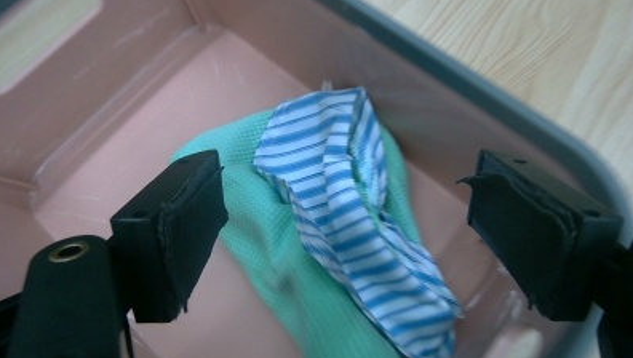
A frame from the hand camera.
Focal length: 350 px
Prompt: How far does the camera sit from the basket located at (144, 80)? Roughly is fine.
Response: about 9 inches

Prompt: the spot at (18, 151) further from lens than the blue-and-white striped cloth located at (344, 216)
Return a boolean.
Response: true

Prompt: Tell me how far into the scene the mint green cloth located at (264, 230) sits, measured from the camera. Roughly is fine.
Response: about 7 inches

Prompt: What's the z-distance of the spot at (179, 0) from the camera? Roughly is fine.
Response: about 9 inches

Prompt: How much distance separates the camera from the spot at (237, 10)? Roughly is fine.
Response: about 8 inches

